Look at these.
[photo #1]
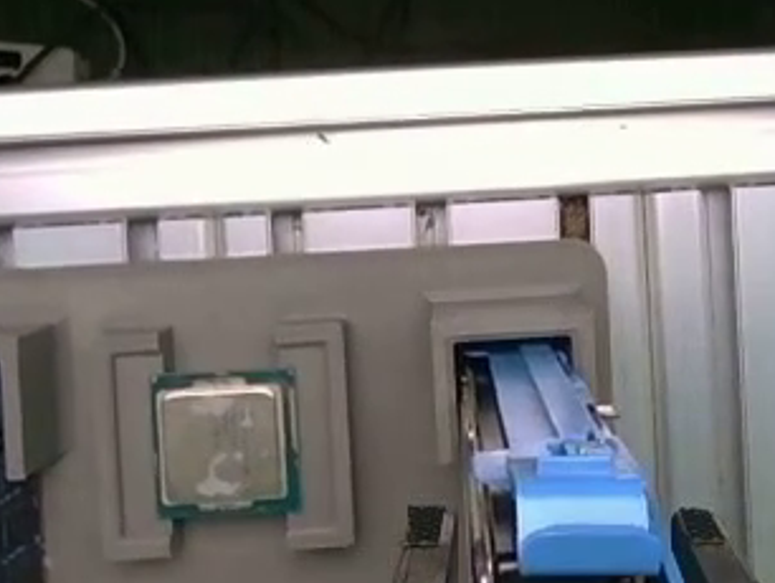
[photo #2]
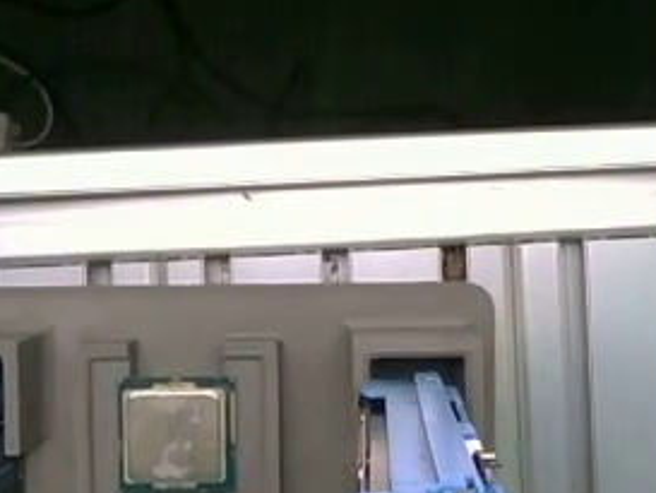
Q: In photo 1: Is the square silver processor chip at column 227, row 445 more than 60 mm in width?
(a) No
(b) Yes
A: a
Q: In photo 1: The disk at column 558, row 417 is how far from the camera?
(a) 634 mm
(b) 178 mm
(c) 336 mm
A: b
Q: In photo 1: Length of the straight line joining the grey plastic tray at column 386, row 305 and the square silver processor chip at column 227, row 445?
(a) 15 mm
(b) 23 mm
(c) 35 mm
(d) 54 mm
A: d
